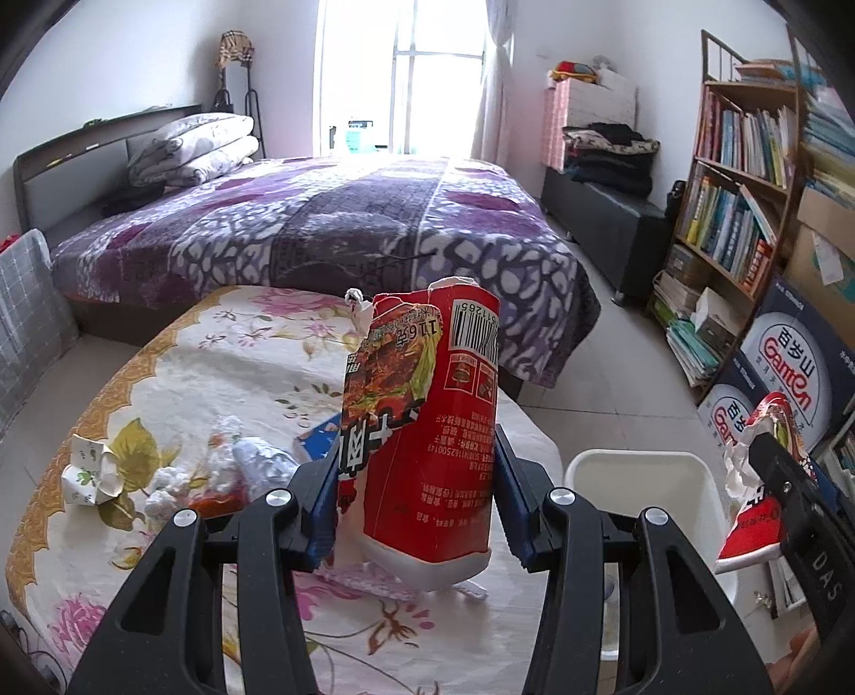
Do you know how wide the torn red noodle carton located at x=428, y=423 is? Answer in centimetres. Roughly is fine. Spell it out.
Answer:
Five centimetres
How much distance separates the camera from the torn red noodle carton located at x=428, y=423? Answer in centimetres. Roughly is fine. Spell it out.
Answer:
Eight centimetres
